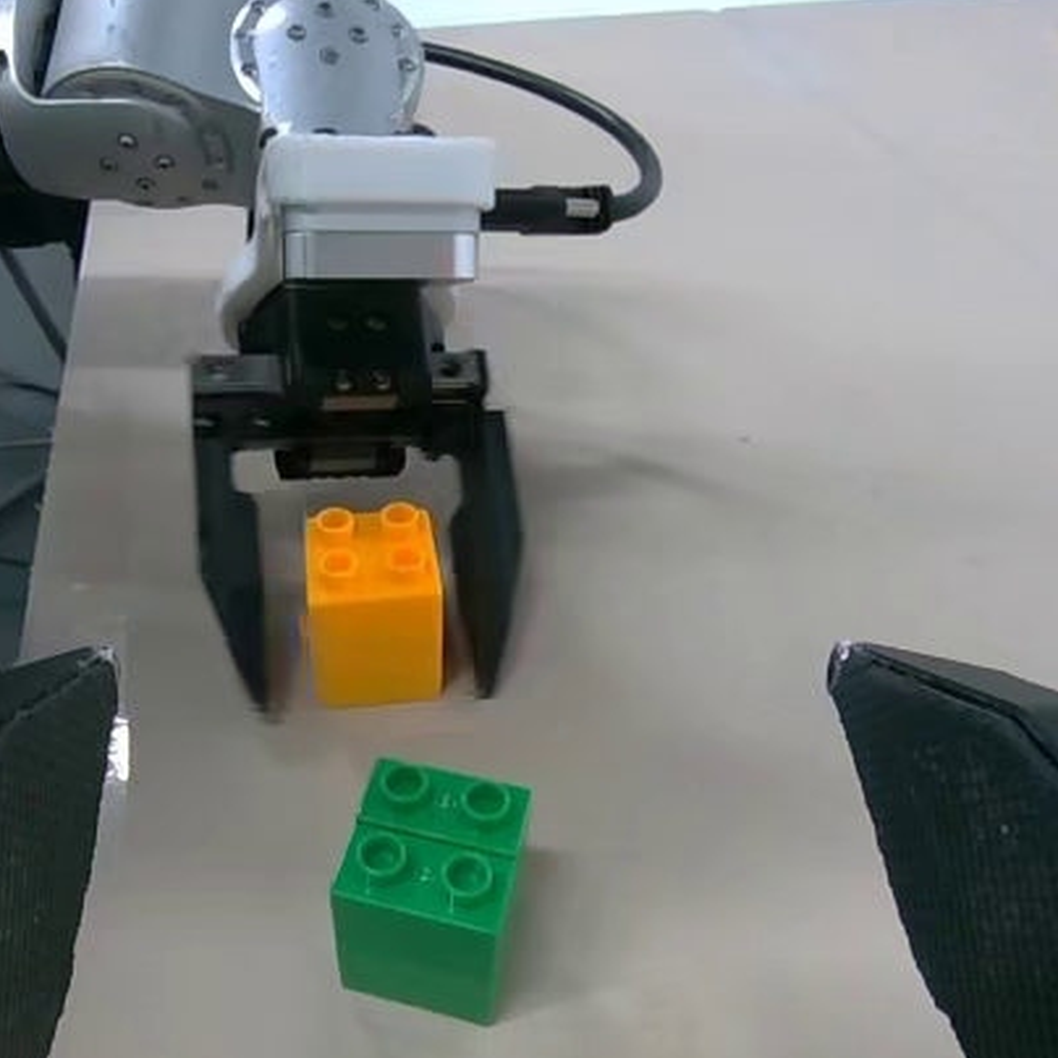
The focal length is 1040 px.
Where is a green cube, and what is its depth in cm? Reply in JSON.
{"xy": [428, 875], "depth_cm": 18.2}
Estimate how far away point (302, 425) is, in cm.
26.5
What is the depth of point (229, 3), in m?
0.282
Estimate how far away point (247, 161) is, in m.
0.286
